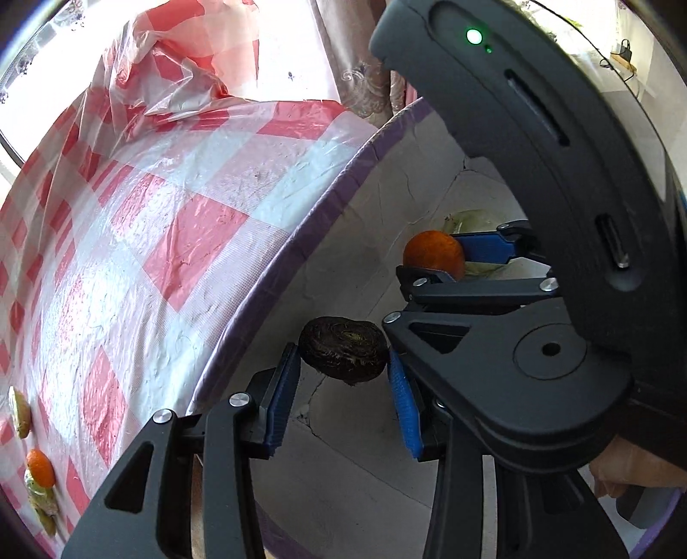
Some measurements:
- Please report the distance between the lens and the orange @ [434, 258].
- The depth is 0.145 metres.
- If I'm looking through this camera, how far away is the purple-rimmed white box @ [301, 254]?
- It's 0.105 metres away.
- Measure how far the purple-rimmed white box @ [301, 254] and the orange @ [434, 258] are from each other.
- Approximately 0.079 metres.
